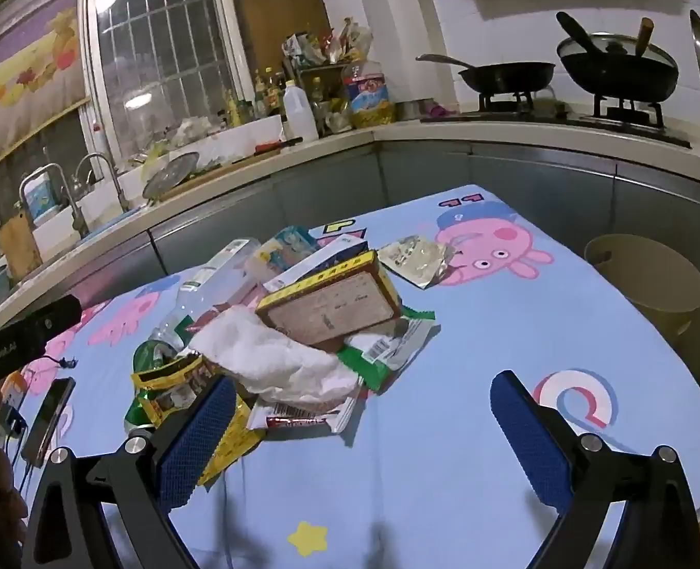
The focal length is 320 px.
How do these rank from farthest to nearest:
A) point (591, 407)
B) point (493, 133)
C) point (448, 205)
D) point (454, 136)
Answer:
point (454, 136), point (493, 133), point (448, 205), point (591, 407)

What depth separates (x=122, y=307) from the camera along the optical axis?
53.0cm

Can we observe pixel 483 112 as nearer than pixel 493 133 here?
No

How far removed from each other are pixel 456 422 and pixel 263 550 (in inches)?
6.47

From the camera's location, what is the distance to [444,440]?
0.19 m

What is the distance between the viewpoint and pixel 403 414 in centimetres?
22.0

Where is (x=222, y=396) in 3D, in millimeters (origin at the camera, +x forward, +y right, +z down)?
(98, -44, 38)

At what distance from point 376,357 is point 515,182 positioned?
57.5 cm

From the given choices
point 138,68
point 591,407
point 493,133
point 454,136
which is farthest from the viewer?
point 138,68

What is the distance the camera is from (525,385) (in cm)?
20.8

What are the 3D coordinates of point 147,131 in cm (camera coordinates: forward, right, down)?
(112.9, -95.1, -71.3)

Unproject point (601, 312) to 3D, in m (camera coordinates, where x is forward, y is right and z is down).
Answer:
(0.230, 0.238, 0.026)

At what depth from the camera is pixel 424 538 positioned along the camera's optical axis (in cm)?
14.0

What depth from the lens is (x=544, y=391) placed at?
0.20 m

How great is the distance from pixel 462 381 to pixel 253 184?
0.79 metres

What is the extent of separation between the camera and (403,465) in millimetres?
187

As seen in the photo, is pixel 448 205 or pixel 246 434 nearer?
pixel 246 434

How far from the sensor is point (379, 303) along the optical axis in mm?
254

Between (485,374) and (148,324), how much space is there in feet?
1.55

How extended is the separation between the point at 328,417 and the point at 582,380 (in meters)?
0.20

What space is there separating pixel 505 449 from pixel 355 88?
1.23m

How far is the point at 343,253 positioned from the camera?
1.140 ft

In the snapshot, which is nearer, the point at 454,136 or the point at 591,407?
the point at 591,407
